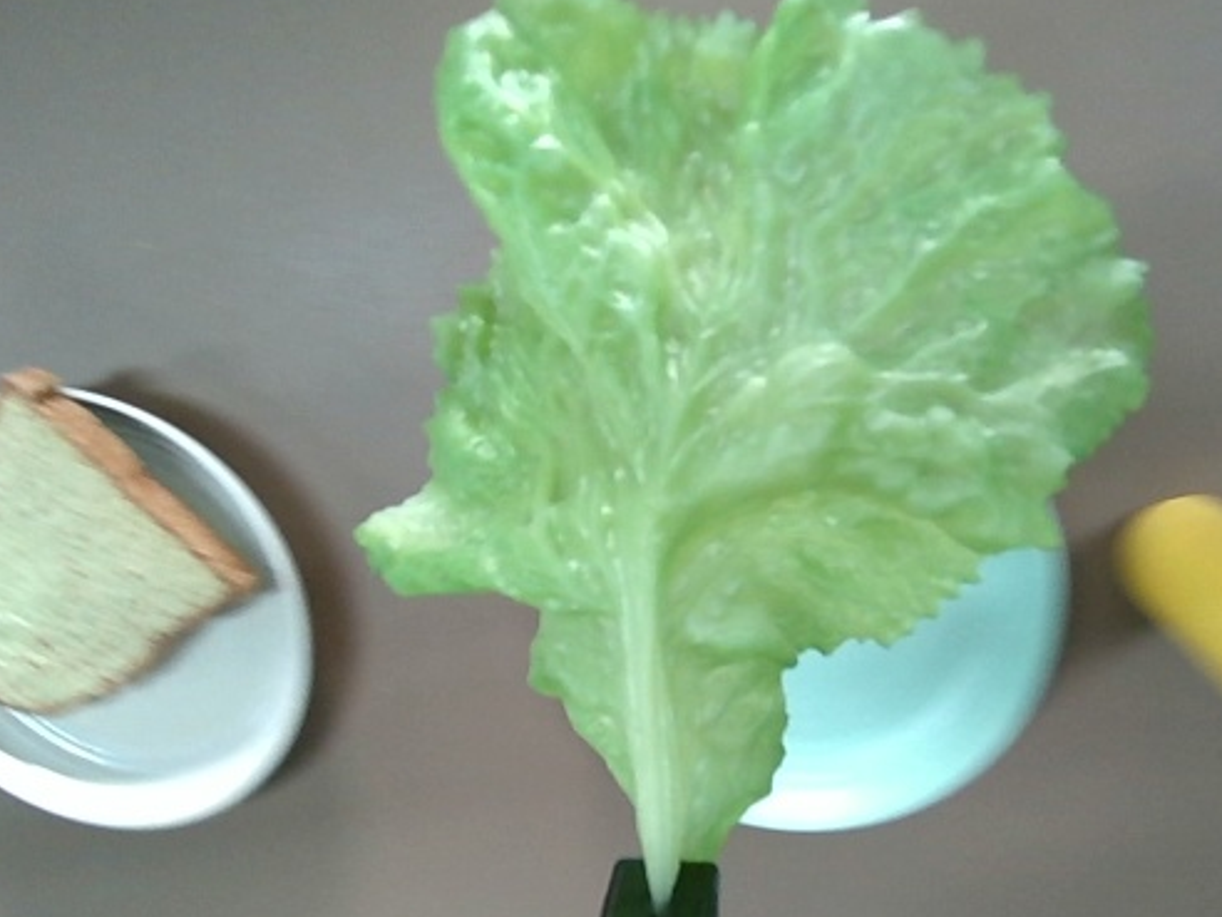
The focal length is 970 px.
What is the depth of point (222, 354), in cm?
39.8
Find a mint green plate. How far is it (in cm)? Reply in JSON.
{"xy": [915, 714], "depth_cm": 40.3}
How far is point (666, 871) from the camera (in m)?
0.151
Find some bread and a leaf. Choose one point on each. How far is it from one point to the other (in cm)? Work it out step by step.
Bread: pixel (58, 555), depth ≈ 38.8 cm
Leaf: pixel (751, 418), depth ≈ 14.7 cm
Difference in the image plane ≈ 27.8 cm
Depth difference = 38.8 − 14.7 = 24.1 cm
Straight-line distance = √(difference in the image plane² + depth difference²) = √(27.8² + 24.1²) = 36.8 cm
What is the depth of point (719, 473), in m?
0.149
